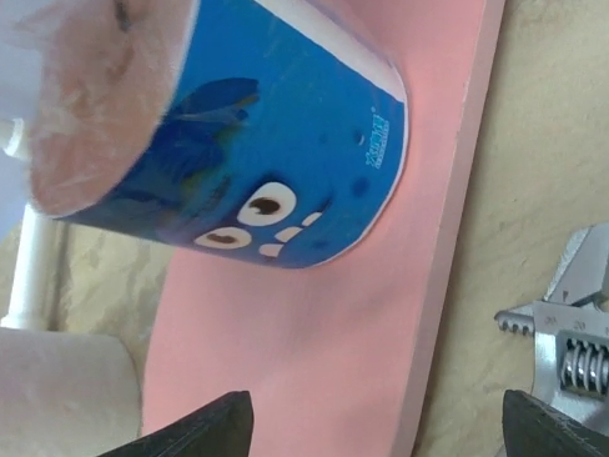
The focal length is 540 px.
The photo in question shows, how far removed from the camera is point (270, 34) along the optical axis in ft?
0.575

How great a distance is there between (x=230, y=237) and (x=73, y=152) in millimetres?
57

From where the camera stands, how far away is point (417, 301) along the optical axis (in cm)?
20.4

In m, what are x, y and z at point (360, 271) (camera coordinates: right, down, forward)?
(0.024, 0.018, 0.228)

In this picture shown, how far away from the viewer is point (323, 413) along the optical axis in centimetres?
22.2

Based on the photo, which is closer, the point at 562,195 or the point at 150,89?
the point at 150,89

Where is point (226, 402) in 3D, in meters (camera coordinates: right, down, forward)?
(-0.018, 0.042, 0.130)

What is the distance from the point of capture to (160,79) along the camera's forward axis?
158mm

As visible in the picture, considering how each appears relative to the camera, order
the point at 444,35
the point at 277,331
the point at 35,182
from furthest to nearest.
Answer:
the point at 277,331, the point at 444,35, the point at 35,182

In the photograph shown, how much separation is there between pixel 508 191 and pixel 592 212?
36 millimetres

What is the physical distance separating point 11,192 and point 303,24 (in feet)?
1.614

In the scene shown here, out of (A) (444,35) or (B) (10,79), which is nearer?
(A) (444,35)

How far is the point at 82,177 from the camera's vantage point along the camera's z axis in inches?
7.00

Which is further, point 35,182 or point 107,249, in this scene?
point 107,249

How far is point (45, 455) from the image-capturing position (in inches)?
12.77

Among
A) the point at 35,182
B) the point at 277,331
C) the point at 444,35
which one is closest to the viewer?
the point at 35,182

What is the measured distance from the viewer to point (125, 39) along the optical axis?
0.174m

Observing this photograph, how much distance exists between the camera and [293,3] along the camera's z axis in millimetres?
188

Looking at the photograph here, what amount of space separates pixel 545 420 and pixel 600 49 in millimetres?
165

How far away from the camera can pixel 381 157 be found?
21.2 cm

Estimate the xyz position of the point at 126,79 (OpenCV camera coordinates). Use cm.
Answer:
(-5.1, -4.3, 17.0)

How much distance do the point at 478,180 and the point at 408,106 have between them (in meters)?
0.044

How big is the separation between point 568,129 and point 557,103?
1.3 centimetres
